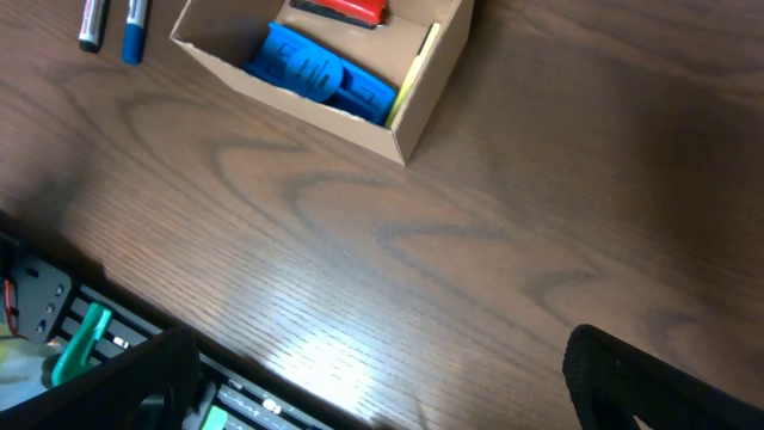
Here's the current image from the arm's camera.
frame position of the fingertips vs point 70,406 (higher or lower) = Higher.
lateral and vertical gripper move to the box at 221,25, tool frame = Left 13.7 cm, up 8.1 cm.
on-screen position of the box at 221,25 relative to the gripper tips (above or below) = Above.
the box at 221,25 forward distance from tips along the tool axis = 29.6 cm.
